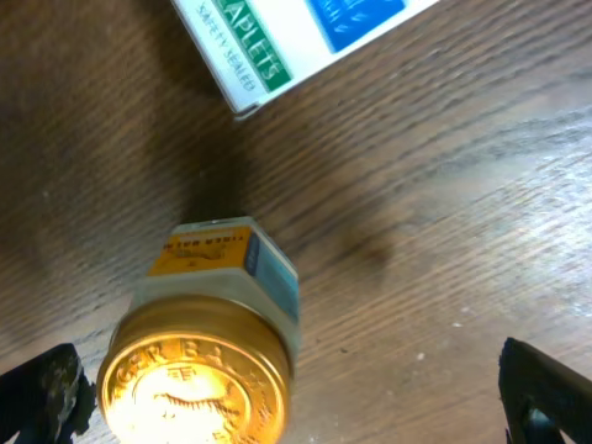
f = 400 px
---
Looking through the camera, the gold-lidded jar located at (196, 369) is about 7.4 cm away.
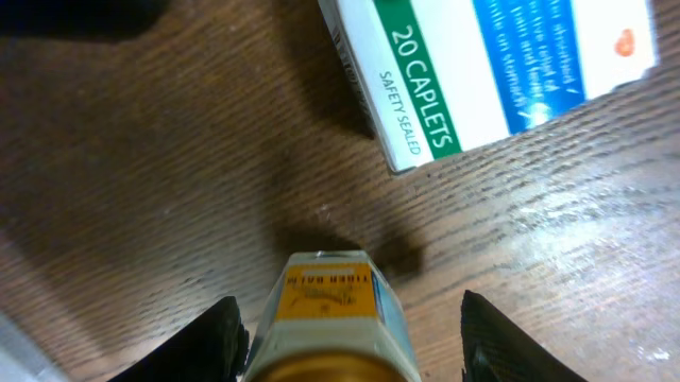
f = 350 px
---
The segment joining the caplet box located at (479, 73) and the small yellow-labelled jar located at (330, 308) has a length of 5.8 cm.
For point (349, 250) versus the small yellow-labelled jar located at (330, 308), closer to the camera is the small yellow-labelled jar located at (330, 308).
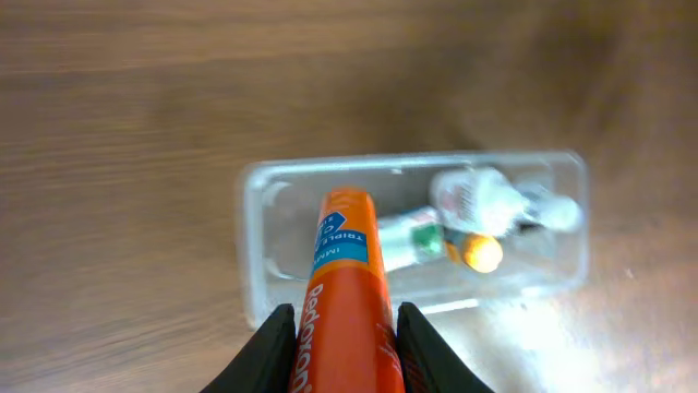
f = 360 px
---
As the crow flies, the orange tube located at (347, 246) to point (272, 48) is 30.7 cm.
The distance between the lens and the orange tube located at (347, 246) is 11.5 cm.
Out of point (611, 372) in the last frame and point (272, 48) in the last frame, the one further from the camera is point (611, 372) in the last frame.
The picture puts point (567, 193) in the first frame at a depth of 11.6 cm.
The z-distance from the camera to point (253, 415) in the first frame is 7.7 cm.
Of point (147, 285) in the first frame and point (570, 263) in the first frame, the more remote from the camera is point (570, 263) in the first frame.
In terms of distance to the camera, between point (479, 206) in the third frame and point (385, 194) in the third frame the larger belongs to point (385, 194) in the third frame.
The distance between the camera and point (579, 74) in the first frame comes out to 10.3 cm.
